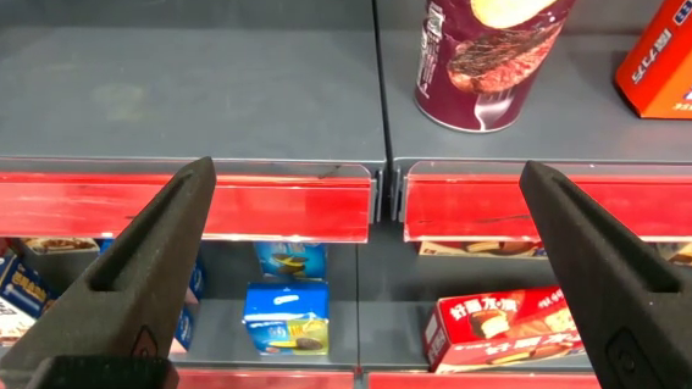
The z-distance from the camera to the spot at pixel (488, 223) is 22.1 centimeters.
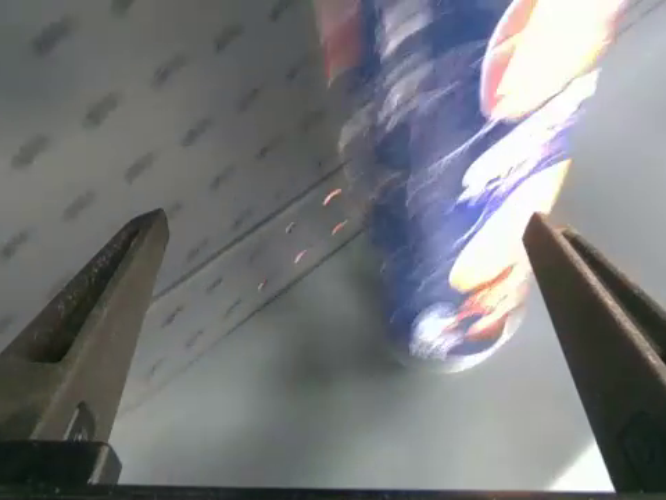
The z-distance from the camera to the spot at pixel (189, 436) is 21.2 centimeters.
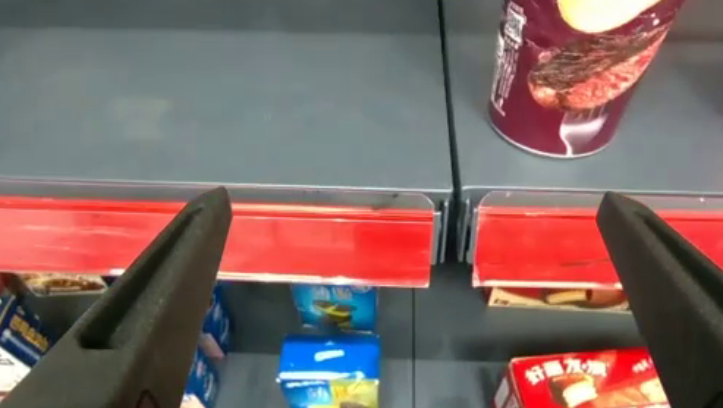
The z-distance from the camera to the spot at pixel (714, 286) is 8.5 centimeters.
